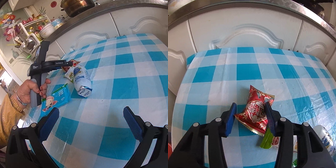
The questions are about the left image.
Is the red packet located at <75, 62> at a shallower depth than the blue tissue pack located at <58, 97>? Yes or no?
no
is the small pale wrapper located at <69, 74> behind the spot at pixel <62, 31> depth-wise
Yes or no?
no
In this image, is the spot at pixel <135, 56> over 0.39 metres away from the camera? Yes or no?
no
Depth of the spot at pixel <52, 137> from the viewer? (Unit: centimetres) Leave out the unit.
15.4
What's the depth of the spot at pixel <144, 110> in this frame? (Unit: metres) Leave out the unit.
0.100
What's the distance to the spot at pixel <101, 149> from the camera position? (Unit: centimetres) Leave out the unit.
9.6
